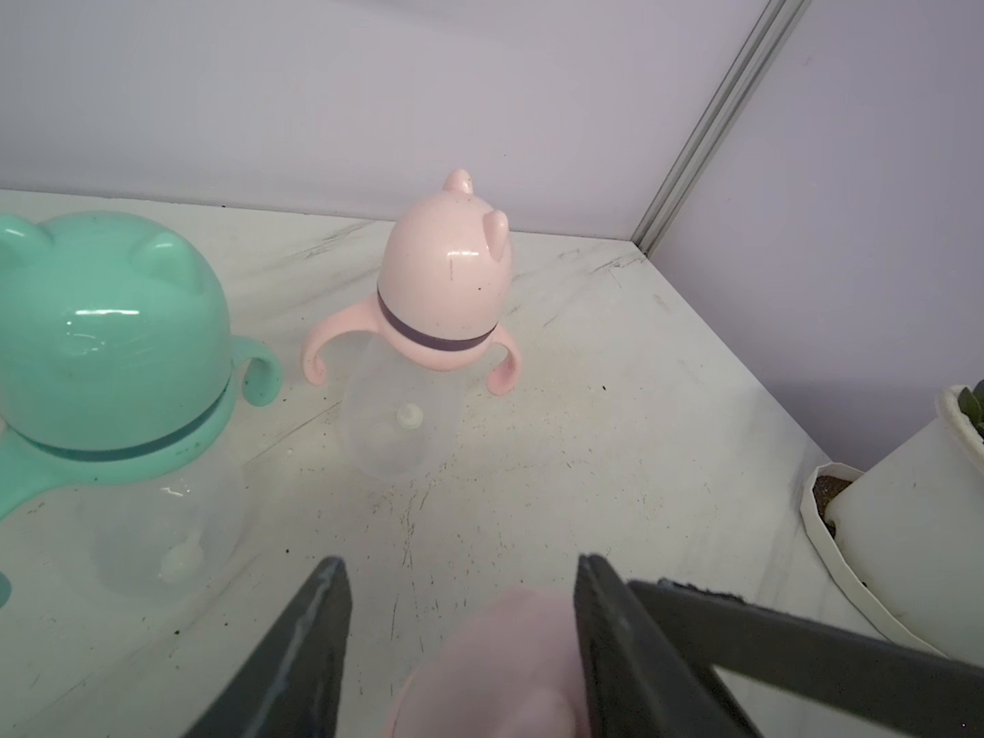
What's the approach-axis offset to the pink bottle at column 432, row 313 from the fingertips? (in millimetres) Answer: 127
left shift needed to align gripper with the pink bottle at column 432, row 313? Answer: Yes.
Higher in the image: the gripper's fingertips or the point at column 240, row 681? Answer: The gripper's fingertips.
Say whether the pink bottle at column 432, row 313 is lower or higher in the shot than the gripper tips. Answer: Higher.
